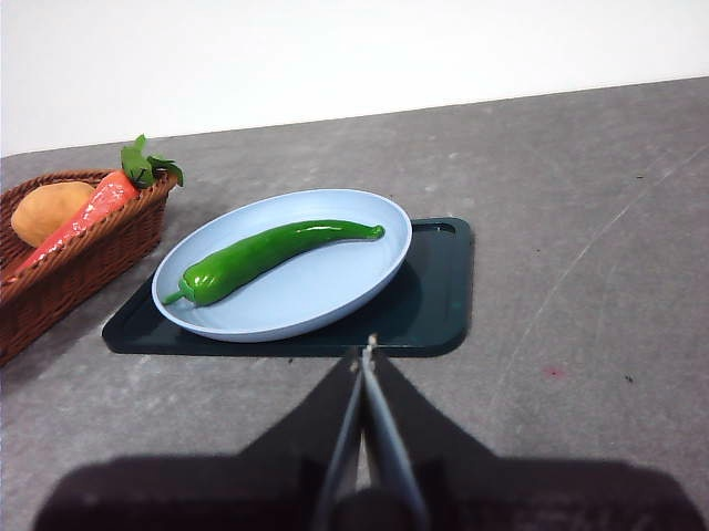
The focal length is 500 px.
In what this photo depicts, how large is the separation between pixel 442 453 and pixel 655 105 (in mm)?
624

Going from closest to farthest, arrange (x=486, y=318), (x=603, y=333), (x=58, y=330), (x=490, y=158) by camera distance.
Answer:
(x=603, y=333) → (x=486, y=318) → (x=58, y=330) → (x=490, y=158)

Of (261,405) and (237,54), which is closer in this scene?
(261,405)

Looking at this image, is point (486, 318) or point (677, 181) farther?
point (677, 181)

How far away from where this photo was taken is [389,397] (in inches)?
3.91

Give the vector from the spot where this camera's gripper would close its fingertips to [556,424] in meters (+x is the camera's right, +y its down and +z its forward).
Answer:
(0.095, 0.050, 0.126)

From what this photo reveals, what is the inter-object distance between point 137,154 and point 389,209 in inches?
9.38

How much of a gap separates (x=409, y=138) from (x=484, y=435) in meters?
0.448

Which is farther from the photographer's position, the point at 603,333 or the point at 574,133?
the point at 574,133

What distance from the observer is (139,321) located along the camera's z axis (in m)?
0.381

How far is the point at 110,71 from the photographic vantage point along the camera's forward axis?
0.779 meters

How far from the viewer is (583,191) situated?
434 mm

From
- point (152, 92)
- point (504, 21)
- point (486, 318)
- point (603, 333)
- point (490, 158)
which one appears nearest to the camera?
point (603, 333)

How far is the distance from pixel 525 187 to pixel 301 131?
15.06 inches

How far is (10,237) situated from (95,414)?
0.952 ft

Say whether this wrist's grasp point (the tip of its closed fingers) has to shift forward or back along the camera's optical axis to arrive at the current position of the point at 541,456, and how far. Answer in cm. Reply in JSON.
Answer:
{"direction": "forward", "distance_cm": 11.2}

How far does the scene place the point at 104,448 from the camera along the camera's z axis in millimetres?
287

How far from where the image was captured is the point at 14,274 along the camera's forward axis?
350 mm

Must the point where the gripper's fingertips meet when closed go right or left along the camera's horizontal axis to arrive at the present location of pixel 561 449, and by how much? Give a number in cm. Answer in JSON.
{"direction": "right", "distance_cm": 9.2}

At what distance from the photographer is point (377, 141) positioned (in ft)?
2.098

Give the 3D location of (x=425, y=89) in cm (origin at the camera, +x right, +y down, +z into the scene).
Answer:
(8.8, -24.6, 70.1)

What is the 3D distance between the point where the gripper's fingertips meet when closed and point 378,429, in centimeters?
2.2

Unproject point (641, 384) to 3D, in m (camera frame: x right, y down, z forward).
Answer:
(0.144, 0.062, 0.259)

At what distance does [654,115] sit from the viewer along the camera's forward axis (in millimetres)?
547

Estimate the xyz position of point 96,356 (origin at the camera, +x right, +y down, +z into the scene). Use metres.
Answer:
(-0.192, 0.067, 0.362)

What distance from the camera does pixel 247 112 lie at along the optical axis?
2.541 feet

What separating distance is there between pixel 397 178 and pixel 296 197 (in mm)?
125
